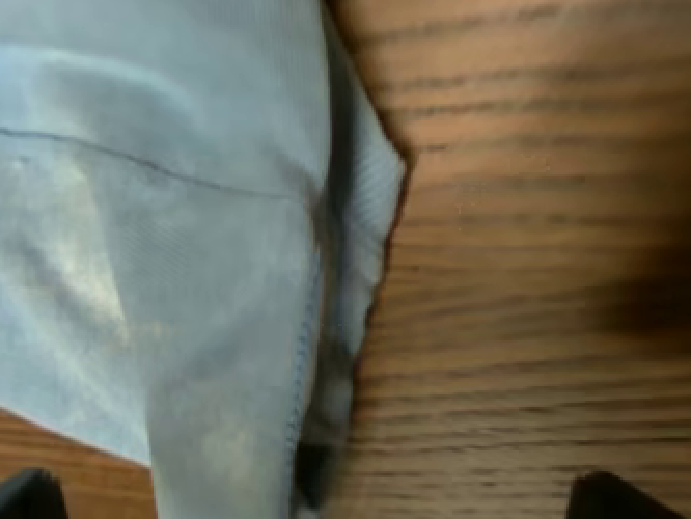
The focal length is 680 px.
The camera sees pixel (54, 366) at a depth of 5.6 inches.
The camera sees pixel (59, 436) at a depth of 6.9 inches.
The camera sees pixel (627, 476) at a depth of 5.0 inches.
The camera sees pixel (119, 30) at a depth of 4.7 inches.
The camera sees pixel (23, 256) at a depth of 5.5 inches.
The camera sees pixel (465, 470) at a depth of 5.4 inches.
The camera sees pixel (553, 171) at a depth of 4.6 inches.
